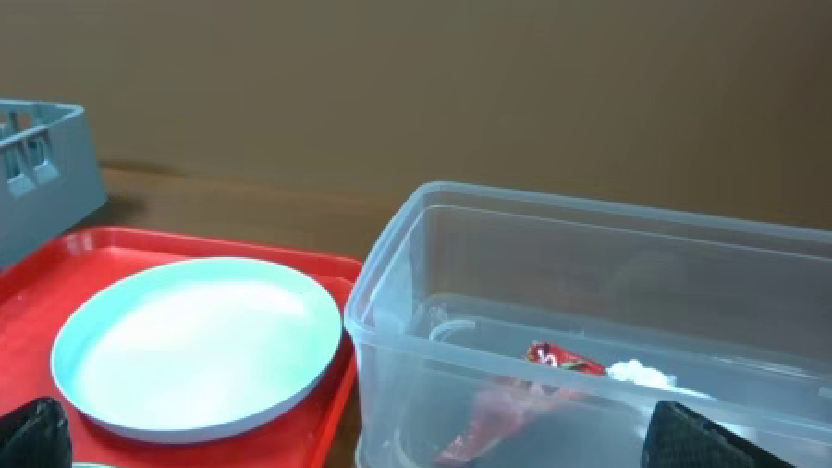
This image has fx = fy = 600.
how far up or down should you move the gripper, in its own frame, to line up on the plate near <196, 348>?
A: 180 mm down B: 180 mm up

A

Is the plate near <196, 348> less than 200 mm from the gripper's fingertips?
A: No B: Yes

A

